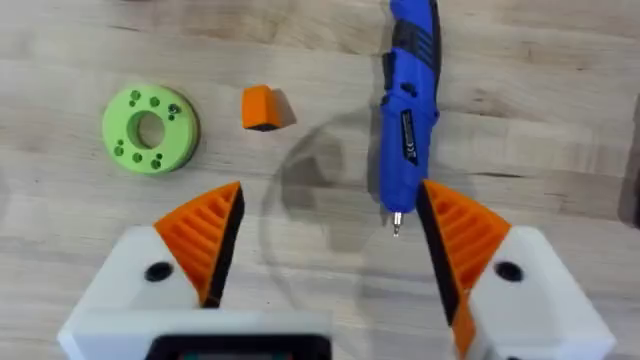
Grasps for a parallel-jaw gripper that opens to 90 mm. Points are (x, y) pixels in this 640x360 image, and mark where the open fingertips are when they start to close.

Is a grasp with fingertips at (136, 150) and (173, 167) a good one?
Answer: No

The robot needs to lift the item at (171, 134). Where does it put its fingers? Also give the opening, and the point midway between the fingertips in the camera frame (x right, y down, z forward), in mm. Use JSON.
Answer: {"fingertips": [[155, 127], [157, 76]], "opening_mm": 51, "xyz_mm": [-169, -73, 368]}

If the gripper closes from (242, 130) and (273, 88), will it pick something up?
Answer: Yes

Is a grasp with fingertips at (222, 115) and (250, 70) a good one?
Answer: No

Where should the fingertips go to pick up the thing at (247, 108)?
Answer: [[233, 110], [283, 102]]

